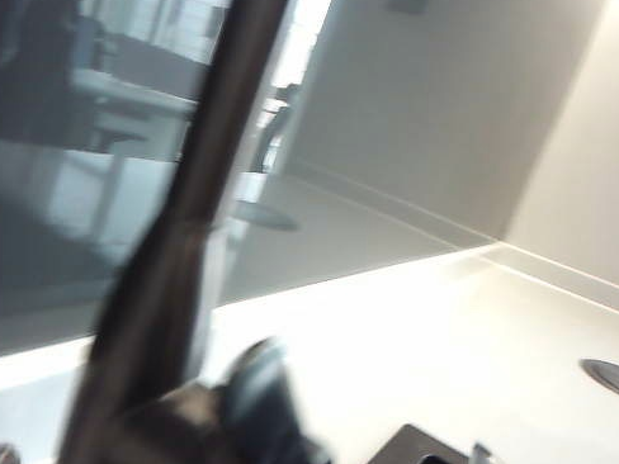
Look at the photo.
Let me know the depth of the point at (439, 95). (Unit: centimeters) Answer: around 60.7 cm
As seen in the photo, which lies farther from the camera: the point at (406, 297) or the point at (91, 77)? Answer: the point at (406, 297)
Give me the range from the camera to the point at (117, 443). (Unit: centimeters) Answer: around 18.2 cm
